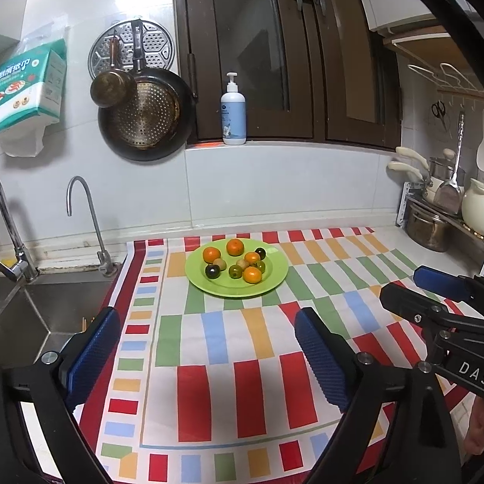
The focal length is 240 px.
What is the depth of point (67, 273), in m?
0.57
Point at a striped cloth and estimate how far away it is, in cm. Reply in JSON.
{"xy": [248, 368], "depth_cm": 29.4}
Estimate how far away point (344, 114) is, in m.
0.55
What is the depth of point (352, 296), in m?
0.39
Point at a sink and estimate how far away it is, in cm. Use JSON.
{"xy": [17, 314], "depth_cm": 44.5}
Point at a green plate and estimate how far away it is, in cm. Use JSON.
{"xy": [271, 284], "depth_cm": 43.1}
